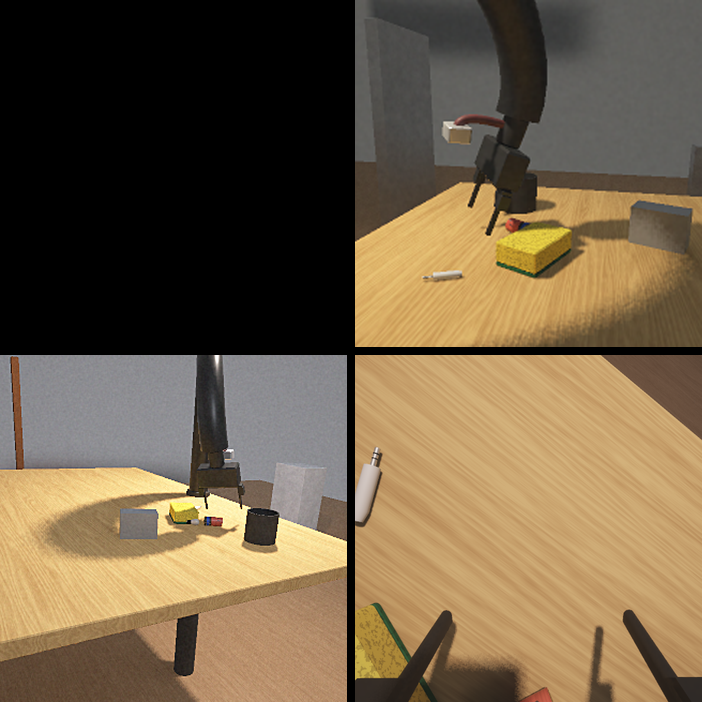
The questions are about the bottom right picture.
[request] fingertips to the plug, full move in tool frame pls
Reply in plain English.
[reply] Should be 11.2 centimeters left, 7.1 centimeters up and 3.5 centimeters forward.
